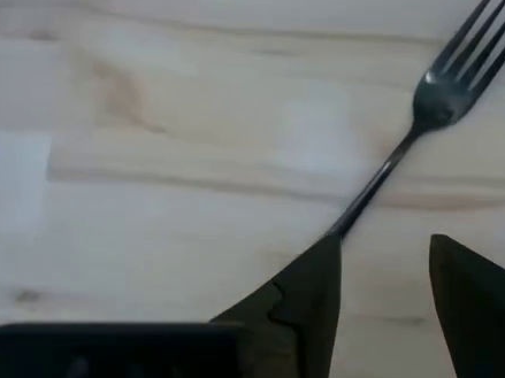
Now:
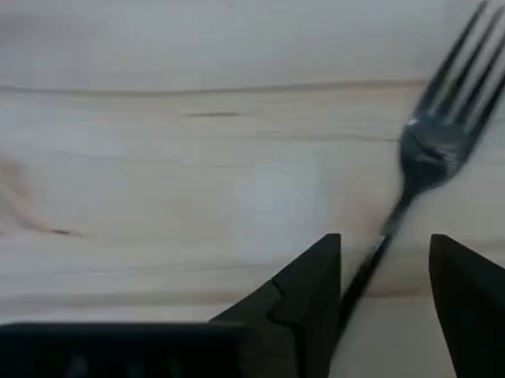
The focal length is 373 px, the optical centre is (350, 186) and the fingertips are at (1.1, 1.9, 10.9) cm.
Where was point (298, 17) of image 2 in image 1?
out of view
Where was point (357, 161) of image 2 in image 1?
[378, 102]
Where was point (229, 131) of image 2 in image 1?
[281, 67]
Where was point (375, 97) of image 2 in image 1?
[400, 51]
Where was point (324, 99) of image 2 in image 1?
[358, 49]
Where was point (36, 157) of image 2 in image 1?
[138, 69]
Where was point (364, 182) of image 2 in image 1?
[381, 119]
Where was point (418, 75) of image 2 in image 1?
[436, 35]
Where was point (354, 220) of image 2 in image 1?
[369, 149]
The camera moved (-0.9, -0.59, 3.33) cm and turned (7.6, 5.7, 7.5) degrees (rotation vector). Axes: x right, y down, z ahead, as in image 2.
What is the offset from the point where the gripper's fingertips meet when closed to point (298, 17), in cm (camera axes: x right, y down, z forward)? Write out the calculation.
In image 1: out of view, so can't triangulate
Estimated depth ≈ 13.2 cm
Right of the camera = (x - centre x) · depth / focal length = (298 - 350) · 13.2 / 373 = -1.8 cm
Down from the camera = (y - centre y) · depth / focal length = (17 - 186) · 13.2 / 373 = -6.0 cm
From the fingertips = (right, down, depth) - fingertips = (-1.8, -6.0, 13.2) - (1.1, 1.9, 10.9) = (-2.9, -7.9, 2.3) cm
Between the fingers? no
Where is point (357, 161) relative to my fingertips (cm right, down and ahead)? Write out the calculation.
In image 1: (378, 102)
Lens distortion: small
With the camera's turn undone = (378, 102) rotated by (-7.6, -5.7, -7.5) degrees = (333, 152)
Parallax in x = 333 - 357 = -24 px
Pixels from centre = 333 - 350 = -17 px
Depth = (focal length · move right - pixels from centre · move ahead) / parallax = (373 · (-0.9) - (-17) · 3.33) / (-24) = (-335.7 - (-56.61)) / (-24) = -279.09 / (-24) = 11.6 cm
Right of the camera = (x - centre x) · depth / focal length = (357 - 350) · 11.6 / 373 = 0.2 cm
Down from the camera = (y - centre y) · depth / focal length = (161 - 186) · 11.6 / 373 = -0.8 cm
From the fingertips = (right, down, depth) - fingertips = (0.2, -0.8, 11.6) - (1.1, 1.9, 10.9) = (-0.9, -2.7, 0.7) cm
Between the fingers? no
